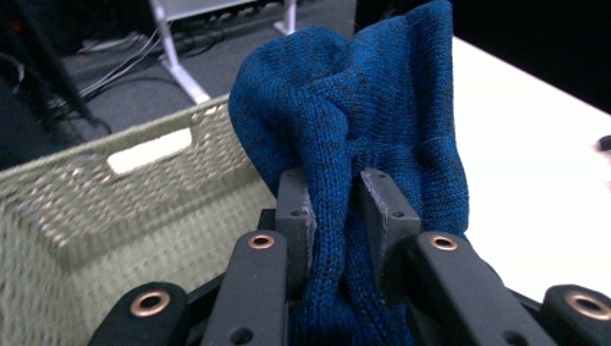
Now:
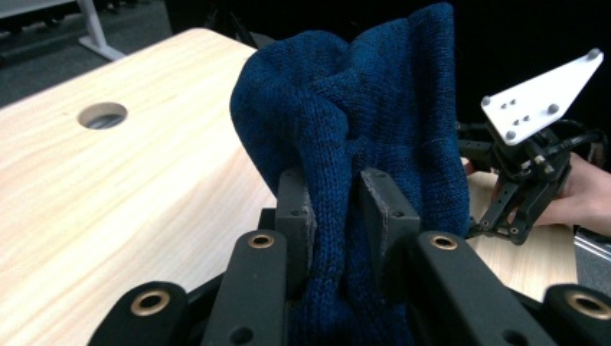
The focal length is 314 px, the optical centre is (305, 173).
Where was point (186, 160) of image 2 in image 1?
hidden
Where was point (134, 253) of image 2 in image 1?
hidden
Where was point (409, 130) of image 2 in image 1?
moved
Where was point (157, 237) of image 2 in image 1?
hidden
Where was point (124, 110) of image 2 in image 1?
hidden
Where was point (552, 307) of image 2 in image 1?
on the gripper
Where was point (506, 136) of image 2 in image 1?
out of view
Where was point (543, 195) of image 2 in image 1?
out of view
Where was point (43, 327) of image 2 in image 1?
hidden
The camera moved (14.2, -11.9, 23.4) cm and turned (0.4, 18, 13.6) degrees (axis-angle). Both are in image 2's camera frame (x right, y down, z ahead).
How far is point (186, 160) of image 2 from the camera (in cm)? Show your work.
Match in image 1: hidden, so can't triangulate
Estimated depth ≈ 33.0 cm
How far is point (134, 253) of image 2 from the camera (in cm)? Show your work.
Match in image 1: hidden, so can't triangulate
Estimated depth ≈ 25.5 cm
